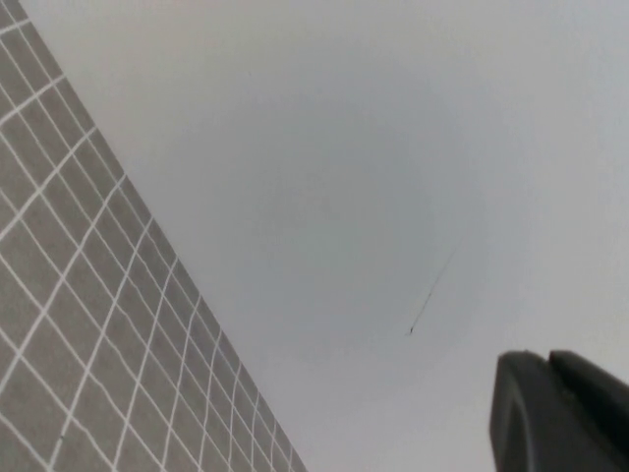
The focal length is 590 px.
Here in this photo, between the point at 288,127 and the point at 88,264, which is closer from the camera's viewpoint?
the point at 88,264

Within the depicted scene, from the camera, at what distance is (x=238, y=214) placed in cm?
57.4

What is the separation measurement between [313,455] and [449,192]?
380mm

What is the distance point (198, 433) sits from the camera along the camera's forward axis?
1.617ft

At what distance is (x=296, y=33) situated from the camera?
0.49 metres

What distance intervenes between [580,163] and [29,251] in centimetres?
46.4

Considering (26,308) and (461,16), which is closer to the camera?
(26,308)

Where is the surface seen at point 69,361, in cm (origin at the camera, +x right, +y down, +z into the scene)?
(-14.3, 6.6, 35.5)

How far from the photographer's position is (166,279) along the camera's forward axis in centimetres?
54.9

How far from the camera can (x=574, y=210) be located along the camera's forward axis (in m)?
0.58

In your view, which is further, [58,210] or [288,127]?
[288,127]

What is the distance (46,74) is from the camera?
1.542 feet

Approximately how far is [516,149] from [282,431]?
41.7 cm

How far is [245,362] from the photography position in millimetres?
664

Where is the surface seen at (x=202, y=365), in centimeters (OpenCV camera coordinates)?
(-10.2, 10.9, 55.9)

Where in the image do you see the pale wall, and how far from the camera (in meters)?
(344, 147), 0.543 meters

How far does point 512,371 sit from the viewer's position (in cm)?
10.2

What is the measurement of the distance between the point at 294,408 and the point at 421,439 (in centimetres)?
16.3
